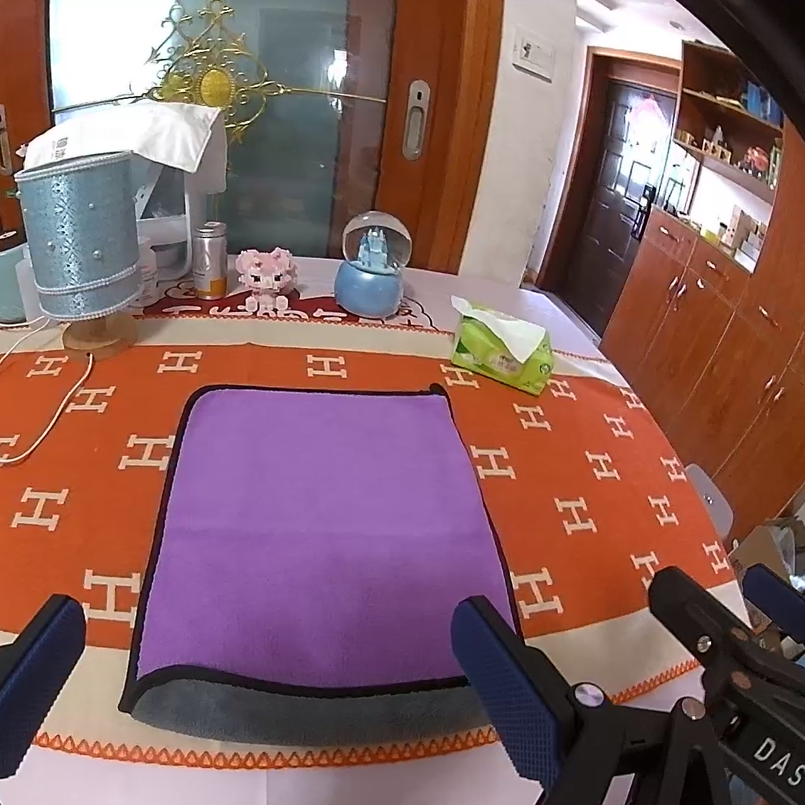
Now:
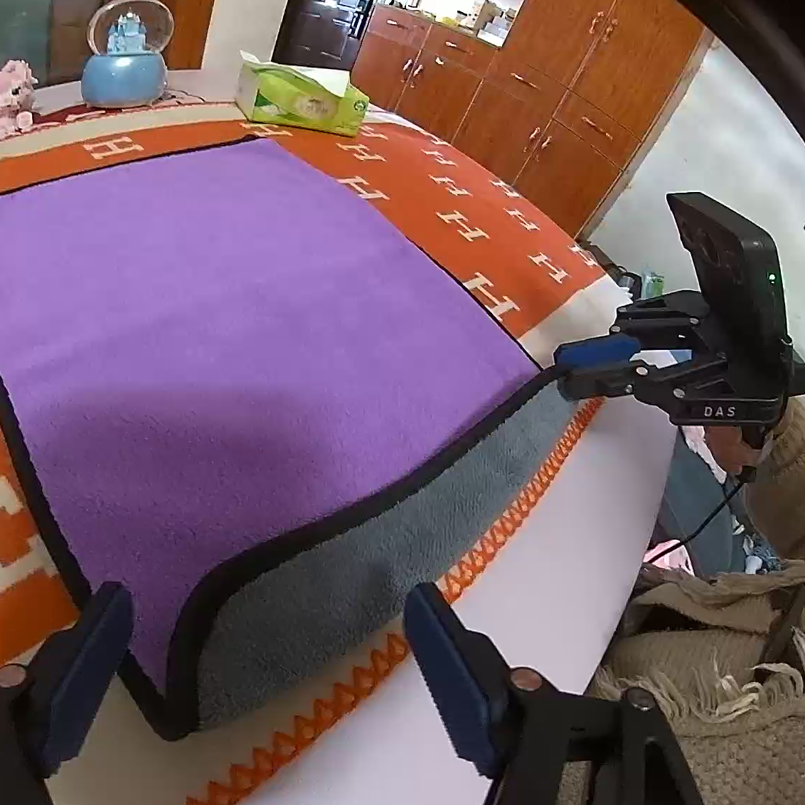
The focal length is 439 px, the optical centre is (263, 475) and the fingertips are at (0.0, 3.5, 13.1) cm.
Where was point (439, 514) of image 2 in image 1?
[328, 714]
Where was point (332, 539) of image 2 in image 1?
[247, 689]
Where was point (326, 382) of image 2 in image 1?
[325, 612]
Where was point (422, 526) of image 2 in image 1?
[309, 714]
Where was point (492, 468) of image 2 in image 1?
[385, 713]
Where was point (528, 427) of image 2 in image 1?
[442, 701]
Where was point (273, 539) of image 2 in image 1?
[221, 671]
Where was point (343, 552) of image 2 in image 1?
[250, 698]
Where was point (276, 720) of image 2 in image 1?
[181, 745]
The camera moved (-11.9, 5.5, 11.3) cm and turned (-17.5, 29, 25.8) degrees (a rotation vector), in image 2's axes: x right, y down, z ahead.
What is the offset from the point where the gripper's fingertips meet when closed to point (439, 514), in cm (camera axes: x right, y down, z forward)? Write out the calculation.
Match in image 1: (328, 714)
Lens distortion: large, but it mostly cancels out here
With the camera's turn undone = (328, 714) rotated by (17.5, -29, -25.8) degrees = (172, 565)
Parallax in x = 172 - 439 = -267 px
Pixels from centre = 172 - 263 = -91 px
Depth = (focal length * move right - pixels from centre * move ahead) / parallax = (439 * (-11.9) - (-91) * 11.3) / (-267) = (-5224.1 - (-1028.3)) / (-267) = -4195.8 / (-267) = 15.7 cm
Right of the camera ≈ 6.7 cm
Down from the camera ≈ 1.5 cm
From the fingertips = (right, down, depth) - fingertips = (6.7, 1.5, 15.7) - (0.0, 3.5, 13.1) = (6.7, -2.0, 2.6) cm
Is that point where the fingertips would close? no
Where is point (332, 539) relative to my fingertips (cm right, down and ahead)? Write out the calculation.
Match in image 1: (247, 689)
Lens distortion: large, but it mostly cancels out here
With the camera's turn undone = (247, 689) rotated by (17.5, -29, -25.8) degrees = (93, 591)
Parallax in x = 93 - 332 = -239 px
Pixels from centre = 93 - 263 = -170 px
Depth = (focal length * move right - pixels from centre * move ahead) / parallax = (439 * (-11.9) - (-170) * 11.3) / (-239) = (-5224.1 - (-1921)) / (-239) = -3303.1 / (-239) = 13.8 cm
Right of the camera = (x - centre x) * depth / focal length = (332 - 263) * 13.8 / 439 = 2.2 cm
Down from the camera = (y - centre y) * depth / focal length = (539 - 475) * 13.8 / 439 = 2.0 cm
From the fingertips = (right, down, depth) - fingertips = (2.2, 2.0, 13.8) - (0.0, 3.5, 13.1) = (2.2, -1.5, 0.7) cm
Is that point where the fingertips would close? maybe
